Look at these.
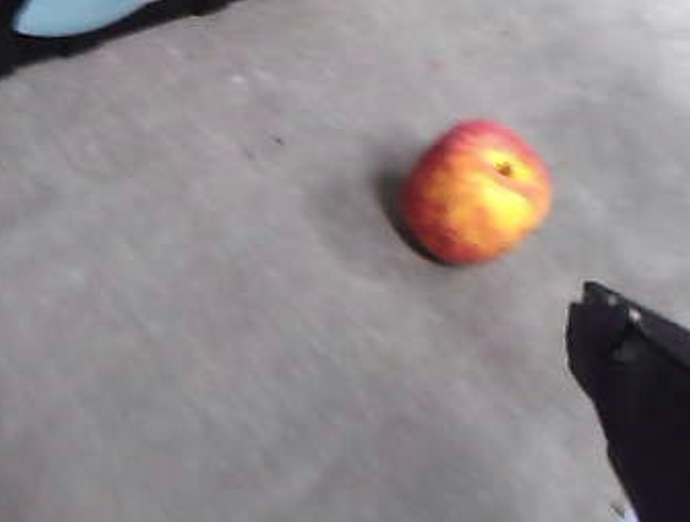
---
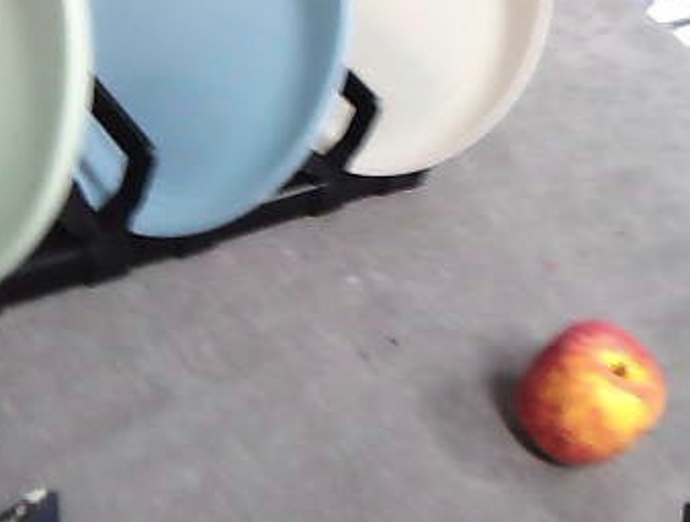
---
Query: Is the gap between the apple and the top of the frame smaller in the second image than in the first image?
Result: no
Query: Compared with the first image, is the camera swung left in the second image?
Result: yes
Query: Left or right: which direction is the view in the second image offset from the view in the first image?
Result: left
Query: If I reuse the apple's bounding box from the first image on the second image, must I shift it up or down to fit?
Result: down
